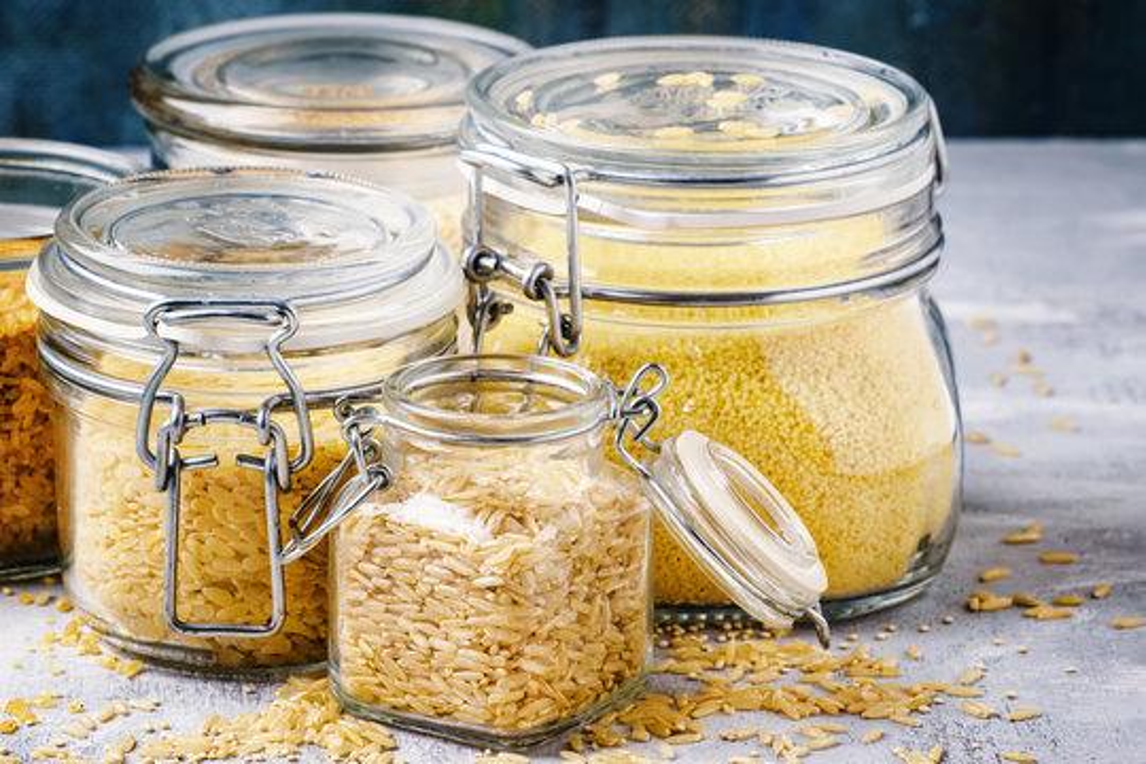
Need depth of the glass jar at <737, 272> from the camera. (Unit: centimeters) 57.0 centimeters
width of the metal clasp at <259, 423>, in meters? 0.033 meters
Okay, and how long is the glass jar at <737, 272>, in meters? 0.131 meters
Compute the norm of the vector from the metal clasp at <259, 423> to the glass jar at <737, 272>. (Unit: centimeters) 10.3 centimeters
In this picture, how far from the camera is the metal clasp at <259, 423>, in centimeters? 53.8 centimeters
